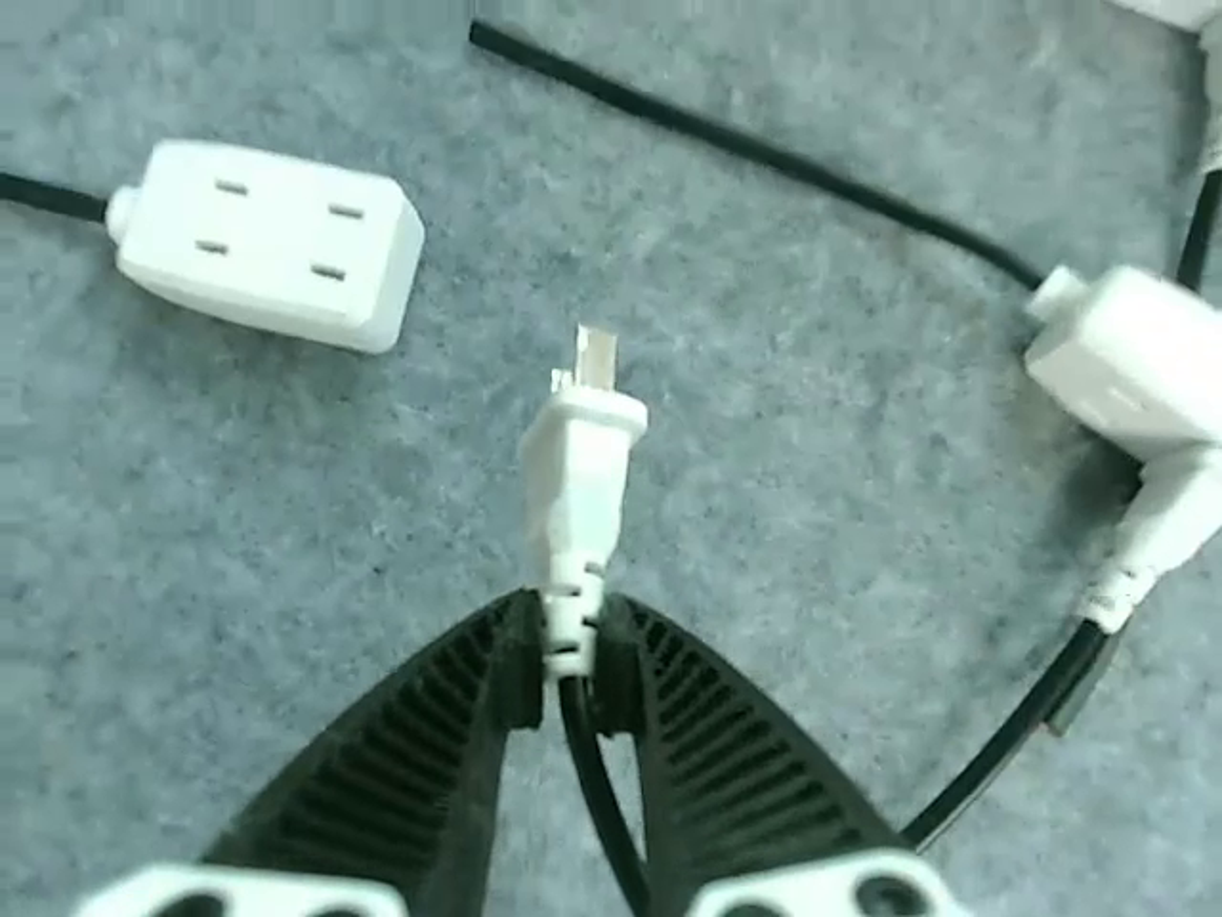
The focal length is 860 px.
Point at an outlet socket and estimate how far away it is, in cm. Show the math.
Location: (266, 237)
Edges: (110, 208), (413, 272)
Apparent span = √((413 − 110)² + (272 − 208)²) = 310 px
Real span ≈ 5.7 cm
Distance from the camera = focal length × real span ÷ apparent span = 860 × 5.7 ÷ 310 = 15.8 cm
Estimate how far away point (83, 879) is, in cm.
15.2
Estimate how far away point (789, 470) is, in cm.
17.6
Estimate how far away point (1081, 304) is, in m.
0.164
